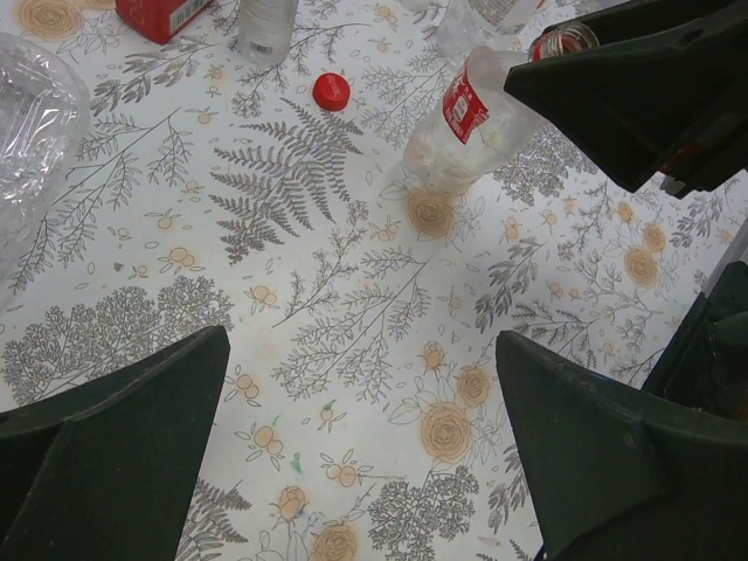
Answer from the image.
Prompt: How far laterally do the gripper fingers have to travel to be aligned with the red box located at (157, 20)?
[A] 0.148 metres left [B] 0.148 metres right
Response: [A] 0.148 metres left

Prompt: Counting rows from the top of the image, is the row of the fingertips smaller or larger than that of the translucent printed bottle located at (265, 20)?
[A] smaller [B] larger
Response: [B] larger

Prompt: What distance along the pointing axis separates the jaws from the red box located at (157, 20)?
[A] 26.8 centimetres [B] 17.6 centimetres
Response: [A] 26.8 centimetres

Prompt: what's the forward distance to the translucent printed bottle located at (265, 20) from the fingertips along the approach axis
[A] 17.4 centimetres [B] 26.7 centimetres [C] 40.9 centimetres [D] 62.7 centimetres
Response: [B] 26.7 centimetres

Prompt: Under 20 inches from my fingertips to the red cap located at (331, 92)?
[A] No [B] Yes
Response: [B] Yes

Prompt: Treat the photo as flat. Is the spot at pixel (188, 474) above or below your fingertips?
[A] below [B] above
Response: [A] below

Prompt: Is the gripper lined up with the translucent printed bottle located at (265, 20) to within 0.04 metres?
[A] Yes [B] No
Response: [B] No

